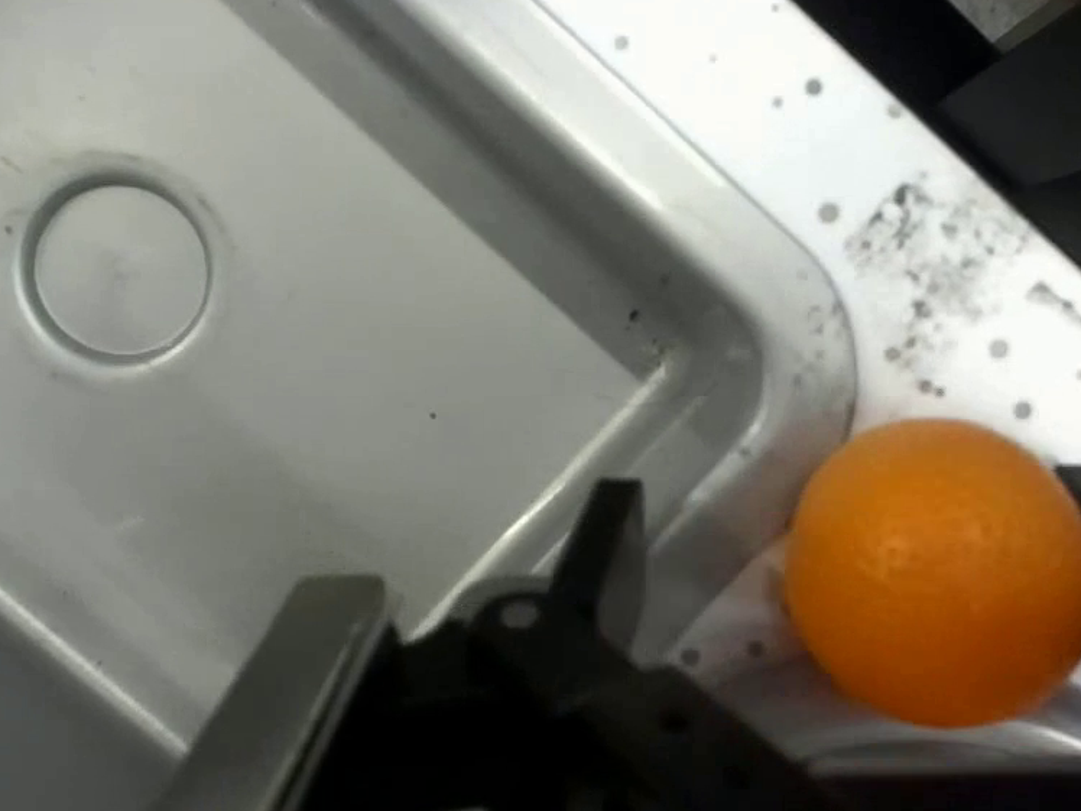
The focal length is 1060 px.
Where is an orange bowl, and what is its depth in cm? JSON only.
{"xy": [942, 574], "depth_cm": 13.6}
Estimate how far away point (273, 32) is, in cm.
22.4
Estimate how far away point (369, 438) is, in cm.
22.9
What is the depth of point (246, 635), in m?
0.229
